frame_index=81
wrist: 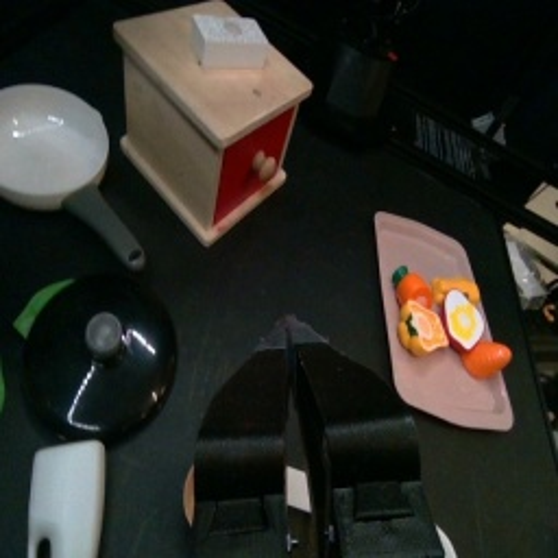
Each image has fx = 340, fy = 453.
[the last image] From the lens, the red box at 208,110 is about 13 in away.
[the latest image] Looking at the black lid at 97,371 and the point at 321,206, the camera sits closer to the black lid at 97,371.
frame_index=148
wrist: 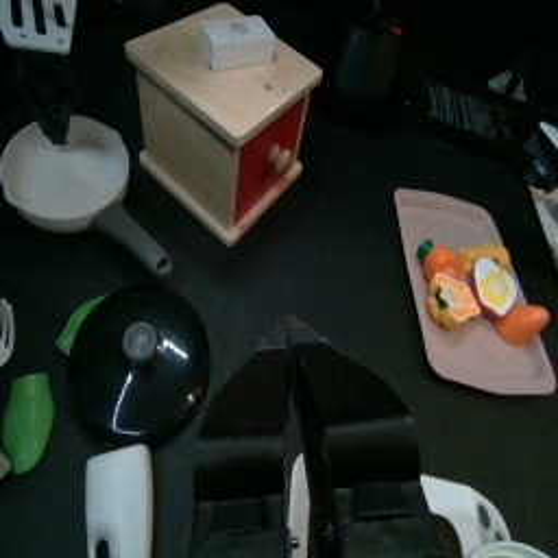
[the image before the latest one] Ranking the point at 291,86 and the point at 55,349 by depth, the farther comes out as the point at 291,86.
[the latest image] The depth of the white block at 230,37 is 14 in.
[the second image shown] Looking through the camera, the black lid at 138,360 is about 11 in away.
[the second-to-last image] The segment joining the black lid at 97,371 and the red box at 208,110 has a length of 8 in.
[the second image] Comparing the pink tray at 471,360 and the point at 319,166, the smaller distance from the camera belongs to the pink tray at 471,360.
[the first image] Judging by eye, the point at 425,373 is 16 in from the camera.
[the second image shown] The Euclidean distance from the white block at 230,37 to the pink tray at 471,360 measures 15 in.
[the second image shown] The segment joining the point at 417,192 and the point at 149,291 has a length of 15 in.
